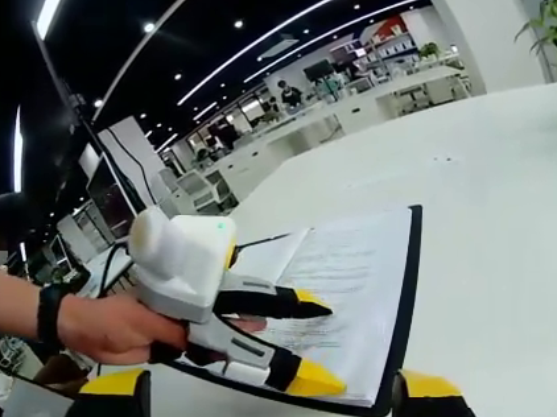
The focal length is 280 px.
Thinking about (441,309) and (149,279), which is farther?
(441,309)

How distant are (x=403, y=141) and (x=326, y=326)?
2.016ft

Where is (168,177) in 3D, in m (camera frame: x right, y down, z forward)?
(-1.605, -0.498, 3.880)

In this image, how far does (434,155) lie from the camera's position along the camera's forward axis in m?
0.526

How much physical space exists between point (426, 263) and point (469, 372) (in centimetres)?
14.8

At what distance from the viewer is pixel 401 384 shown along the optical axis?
0.068 meters

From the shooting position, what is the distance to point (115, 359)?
0.182 meters

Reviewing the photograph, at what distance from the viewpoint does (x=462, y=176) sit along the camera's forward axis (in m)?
0.399

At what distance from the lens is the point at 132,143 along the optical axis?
14.308 ft

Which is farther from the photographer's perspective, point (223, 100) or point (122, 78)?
point (223, 100)

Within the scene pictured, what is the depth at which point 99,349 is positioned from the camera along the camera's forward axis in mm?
176

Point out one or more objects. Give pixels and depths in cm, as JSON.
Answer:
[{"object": "page", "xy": [354, 283], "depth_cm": 30.7}, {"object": "folder", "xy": [403, 288], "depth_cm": 26.6}]

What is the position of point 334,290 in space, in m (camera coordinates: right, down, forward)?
(0.067, 0.095, 0.312)

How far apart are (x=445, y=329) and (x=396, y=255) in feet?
0.417

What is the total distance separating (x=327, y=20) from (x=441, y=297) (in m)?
6.827

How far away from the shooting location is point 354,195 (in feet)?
1.806

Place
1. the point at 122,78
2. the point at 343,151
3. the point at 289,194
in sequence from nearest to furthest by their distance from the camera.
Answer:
the point at 289,194 → the point at 343,151 → the point at 122,78

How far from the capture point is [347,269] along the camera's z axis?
1.110ft
